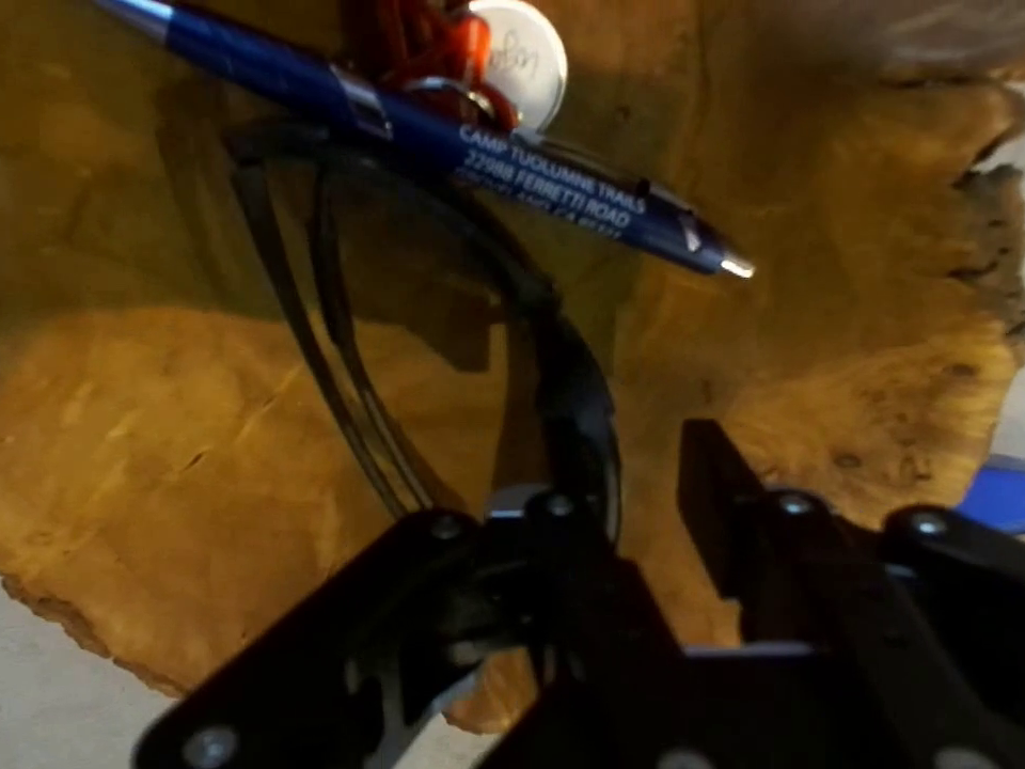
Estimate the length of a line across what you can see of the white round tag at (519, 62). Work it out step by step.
Physical size ≈ 1.7 cm
Edges: (485, 71), (565, 51)
Size in pixels = sqrt((565 - 485)^2 + (71 - 51)^2) = 82 px
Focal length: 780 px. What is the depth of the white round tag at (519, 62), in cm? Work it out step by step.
Depth = focal length * physical size / size in pixels = 780 * 1.7 / 82 = 16.2 cm
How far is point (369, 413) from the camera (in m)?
0.193
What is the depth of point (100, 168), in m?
0.164
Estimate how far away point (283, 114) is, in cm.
16.3
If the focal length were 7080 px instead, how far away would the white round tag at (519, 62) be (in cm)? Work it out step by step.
Depth = focal length * physical size / size in pixels = 7080 * 1.7 / 82 = 146.8 cm
